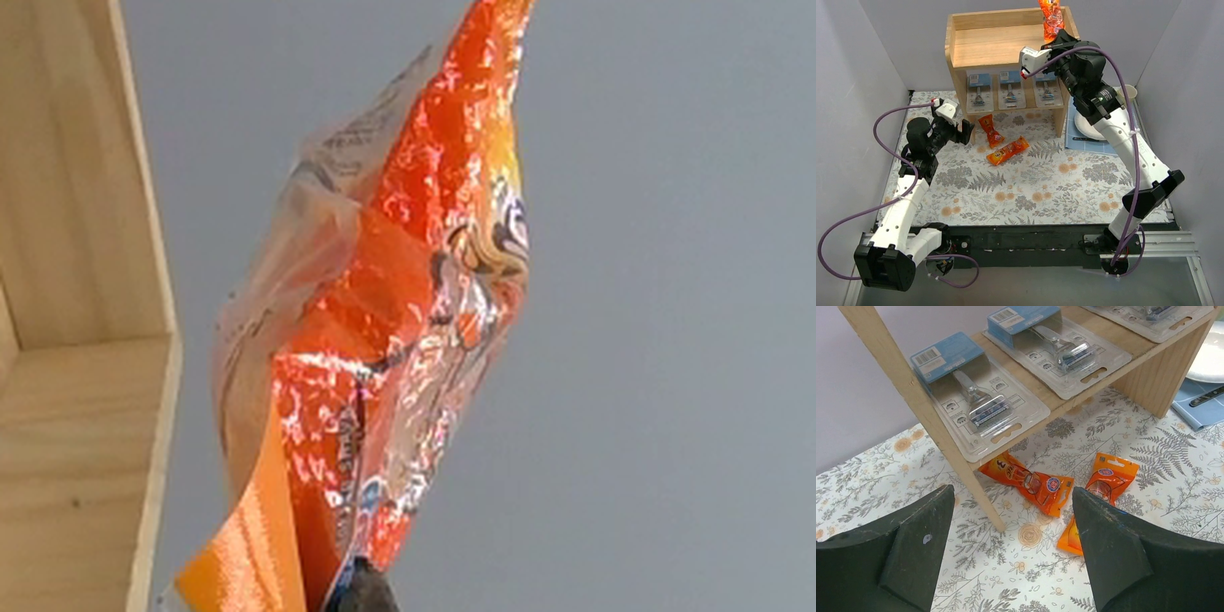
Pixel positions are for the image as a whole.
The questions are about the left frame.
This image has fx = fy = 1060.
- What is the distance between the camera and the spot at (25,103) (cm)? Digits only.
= 30.0
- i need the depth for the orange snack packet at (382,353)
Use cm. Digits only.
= 12.2
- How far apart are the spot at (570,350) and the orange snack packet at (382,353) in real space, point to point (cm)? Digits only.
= 40.7
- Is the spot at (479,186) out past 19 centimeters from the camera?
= No.
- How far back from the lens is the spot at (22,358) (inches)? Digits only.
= 12.8
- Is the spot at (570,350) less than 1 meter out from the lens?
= Yes.
